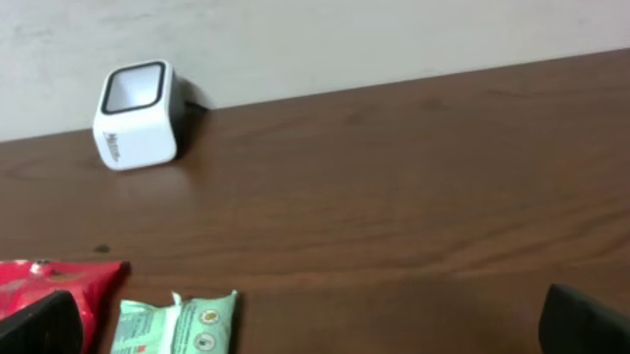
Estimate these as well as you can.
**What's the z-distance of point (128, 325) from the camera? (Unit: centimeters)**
That's 30 centimeters.

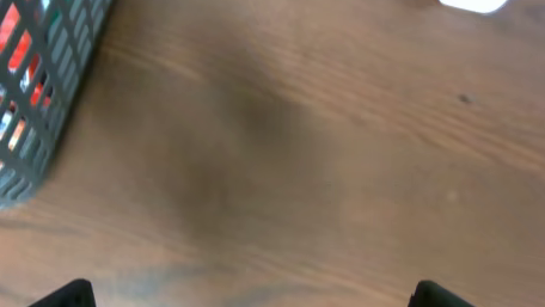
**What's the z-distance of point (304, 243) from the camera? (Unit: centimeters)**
That's 39 centimeters.

